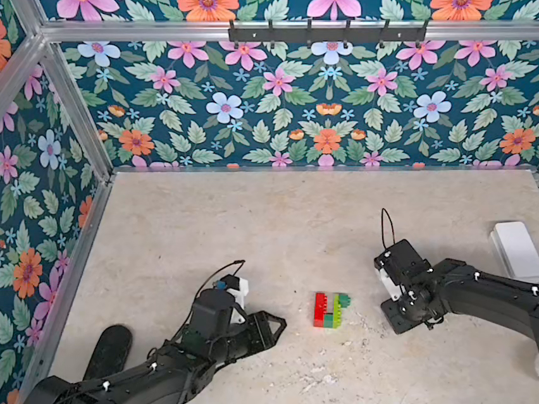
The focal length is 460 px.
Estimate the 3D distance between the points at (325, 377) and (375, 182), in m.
0.528
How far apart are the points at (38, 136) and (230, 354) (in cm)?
63.3
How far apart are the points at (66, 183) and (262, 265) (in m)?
0.511
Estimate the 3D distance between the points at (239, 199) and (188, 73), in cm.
32.1
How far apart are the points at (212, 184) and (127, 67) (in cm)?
34.2
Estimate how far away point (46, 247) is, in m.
1.022
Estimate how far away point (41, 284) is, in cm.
99.5
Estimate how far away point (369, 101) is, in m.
1.112
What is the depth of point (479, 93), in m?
1.095
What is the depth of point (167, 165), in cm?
124.8
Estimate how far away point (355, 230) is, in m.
1.099
